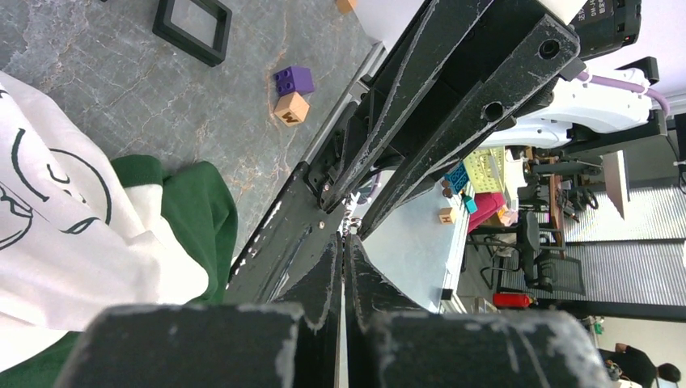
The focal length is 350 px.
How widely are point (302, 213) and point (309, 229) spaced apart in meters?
0.025

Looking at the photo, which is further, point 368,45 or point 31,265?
point 368,45

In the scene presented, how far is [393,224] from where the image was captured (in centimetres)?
67.9

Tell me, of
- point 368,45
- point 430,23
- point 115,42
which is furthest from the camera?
point 368,45

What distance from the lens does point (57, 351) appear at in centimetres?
24.9

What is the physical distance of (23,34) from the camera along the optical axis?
0.857 ft

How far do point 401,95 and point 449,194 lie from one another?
2.600 feet

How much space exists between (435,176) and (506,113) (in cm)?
6.1

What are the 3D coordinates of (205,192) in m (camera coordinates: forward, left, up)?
(0.335, 0.137, 0.002)

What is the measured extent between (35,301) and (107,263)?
5.7 centimetres

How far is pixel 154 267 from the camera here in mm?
190

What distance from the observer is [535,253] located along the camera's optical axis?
2933 millimetres

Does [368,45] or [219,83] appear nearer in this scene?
[219,83]

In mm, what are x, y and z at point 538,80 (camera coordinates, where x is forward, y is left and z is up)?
(150, -82, 50)

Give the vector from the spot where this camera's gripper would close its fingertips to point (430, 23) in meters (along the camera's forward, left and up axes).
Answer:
(0.000, -0.037, 0.093)

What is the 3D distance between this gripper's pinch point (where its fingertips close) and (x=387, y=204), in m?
0.024

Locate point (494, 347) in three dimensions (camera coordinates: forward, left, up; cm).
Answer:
(3.1, -1.3, -1.4)

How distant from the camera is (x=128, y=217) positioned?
21.9cm

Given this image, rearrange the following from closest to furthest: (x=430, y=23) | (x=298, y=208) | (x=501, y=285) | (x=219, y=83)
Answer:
(x=430, y=23), (x=219, y=83), (x=298, y=208), (x=501, y=285)

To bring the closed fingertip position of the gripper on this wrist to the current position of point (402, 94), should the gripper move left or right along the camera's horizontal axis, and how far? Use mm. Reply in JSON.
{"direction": "right", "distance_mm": 26}

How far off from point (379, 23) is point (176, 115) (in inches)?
19.19

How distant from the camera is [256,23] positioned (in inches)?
17.81

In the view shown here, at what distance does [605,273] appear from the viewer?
3.443m

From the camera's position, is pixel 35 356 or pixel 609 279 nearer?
pixel 35 356

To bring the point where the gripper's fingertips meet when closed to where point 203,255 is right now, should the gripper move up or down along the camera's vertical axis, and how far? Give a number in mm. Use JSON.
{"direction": "down", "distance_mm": 29}

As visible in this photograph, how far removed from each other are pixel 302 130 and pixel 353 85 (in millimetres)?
181

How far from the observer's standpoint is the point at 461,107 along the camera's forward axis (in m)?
0.155
